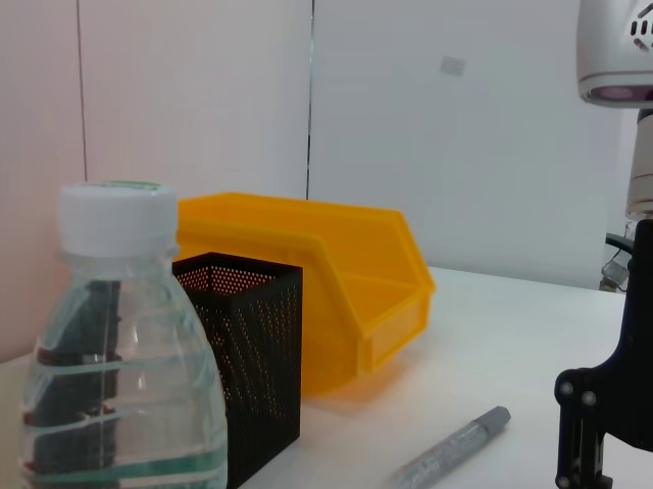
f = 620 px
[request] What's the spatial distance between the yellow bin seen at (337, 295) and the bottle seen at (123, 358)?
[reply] 24.3 cm
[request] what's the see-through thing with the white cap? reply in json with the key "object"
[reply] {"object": "bottle"}
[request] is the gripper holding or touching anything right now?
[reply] no, it doesn't look like the gripper is holding or touching anything.
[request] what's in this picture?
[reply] a clear plastic bottle, a black mesh holder, a yellow-orange bin and a grey pen-like object sit on a white table, with part of some black and white equipment on the right.
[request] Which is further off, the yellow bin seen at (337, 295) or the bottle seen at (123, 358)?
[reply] The yellow bin
